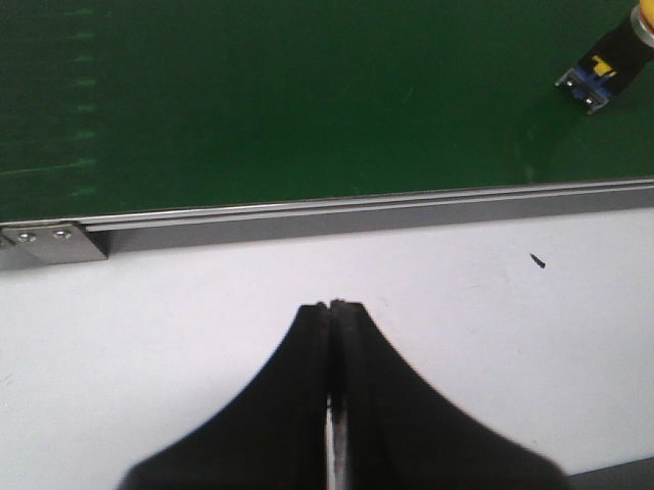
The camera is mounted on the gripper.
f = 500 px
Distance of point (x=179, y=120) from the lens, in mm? Around 264 millimeters.
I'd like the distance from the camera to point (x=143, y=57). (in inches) Around 10.7 inches.
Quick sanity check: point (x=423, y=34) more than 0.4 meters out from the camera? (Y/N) N.
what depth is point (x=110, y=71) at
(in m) Around 0.266 meters.
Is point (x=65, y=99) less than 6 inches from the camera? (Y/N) N.
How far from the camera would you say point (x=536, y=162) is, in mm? Around 294 millimeters.
